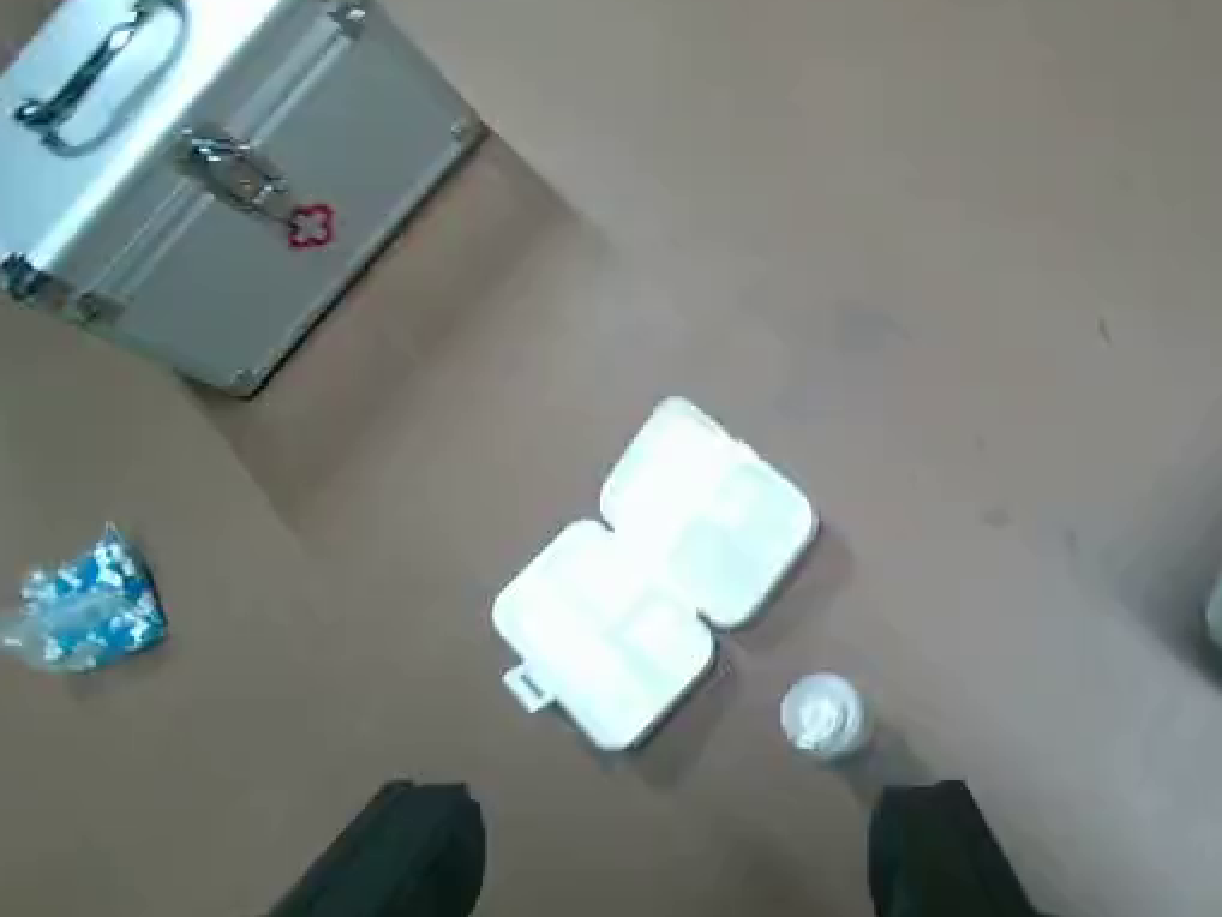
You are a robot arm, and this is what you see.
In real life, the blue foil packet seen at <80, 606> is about 0.099 meters long.
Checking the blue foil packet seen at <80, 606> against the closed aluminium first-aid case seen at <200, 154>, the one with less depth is the closed aluminium first-aid case.
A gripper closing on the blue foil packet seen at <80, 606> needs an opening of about 0.071 meters.
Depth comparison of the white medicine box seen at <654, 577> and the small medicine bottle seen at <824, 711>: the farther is the white medicine box.
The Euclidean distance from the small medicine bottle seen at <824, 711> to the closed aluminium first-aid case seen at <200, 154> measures 0.437 meters.
